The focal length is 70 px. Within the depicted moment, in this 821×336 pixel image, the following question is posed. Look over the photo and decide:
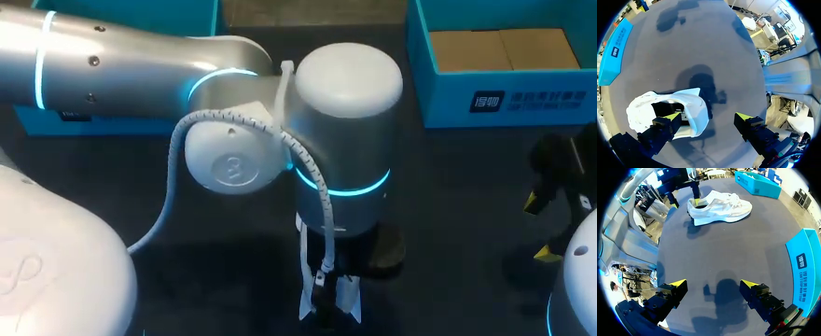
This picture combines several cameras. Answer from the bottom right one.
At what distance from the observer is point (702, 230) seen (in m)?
0.30

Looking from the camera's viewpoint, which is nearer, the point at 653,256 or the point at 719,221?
the point at 719,221

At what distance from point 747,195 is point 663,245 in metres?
0.61

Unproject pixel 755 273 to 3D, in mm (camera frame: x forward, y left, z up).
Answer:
(219, -143, -67)

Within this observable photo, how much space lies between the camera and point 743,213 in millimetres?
265

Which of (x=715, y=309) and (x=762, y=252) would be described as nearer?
(x=715, y=309)

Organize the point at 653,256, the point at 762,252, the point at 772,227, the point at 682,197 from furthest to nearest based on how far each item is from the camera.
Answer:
the point at 653,256 > the point at 682,197 > the point at 772,227 > the point at 762,252

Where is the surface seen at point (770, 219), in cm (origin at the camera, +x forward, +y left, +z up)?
(26.7, -29.7, 17.8)

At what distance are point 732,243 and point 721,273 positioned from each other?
0.11 meters

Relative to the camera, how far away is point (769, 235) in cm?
24.6

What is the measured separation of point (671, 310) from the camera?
217mm

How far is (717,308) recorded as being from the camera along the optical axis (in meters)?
0.20

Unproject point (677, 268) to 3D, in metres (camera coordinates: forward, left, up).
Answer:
(0.272, 0.148, -0.058)

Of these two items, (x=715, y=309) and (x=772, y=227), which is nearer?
(x=715, y=309)

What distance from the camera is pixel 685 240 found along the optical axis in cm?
30.4

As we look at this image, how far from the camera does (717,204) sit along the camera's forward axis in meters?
0.22

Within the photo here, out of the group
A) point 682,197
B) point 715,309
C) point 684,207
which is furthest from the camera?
point 682,197

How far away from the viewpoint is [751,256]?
9.38 inches

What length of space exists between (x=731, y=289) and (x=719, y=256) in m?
0.12

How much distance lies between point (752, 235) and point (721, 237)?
0.12 m

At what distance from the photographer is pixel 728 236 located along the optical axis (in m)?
0.28

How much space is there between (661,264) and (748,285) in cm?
36.3
